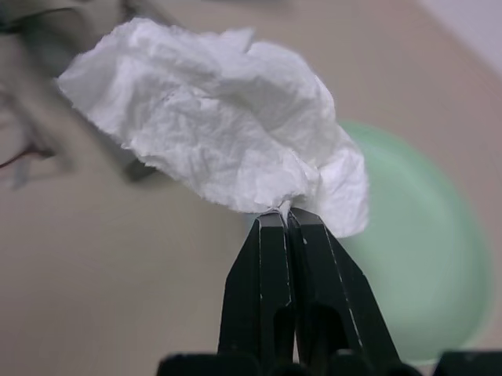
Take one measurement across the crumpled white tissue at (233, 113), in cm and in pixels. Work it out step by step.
Physical size ≈ 6.0 cm
Edges: (190, 188), (274, 44)
Apparent size = √((274 − 190)² + (188 − 44)²) = 167 px
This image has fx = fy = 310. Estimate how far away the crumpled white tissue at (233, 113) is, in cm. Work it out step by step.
Depth = focal length × physical size ÷ apparent size = 310 × 6.0 ÷ 167 = 11.1 cm
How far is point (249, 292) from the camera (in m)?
0.064
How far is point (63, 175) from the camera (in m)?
0.200
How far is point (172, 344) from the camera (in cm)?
17.0
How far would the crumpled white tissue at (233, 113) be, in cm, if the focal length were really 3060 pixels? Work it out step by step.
Depth = focal length × physical size ÷ apparent size = 3060 × 6.0 ÷ 167 = 109.9 cm
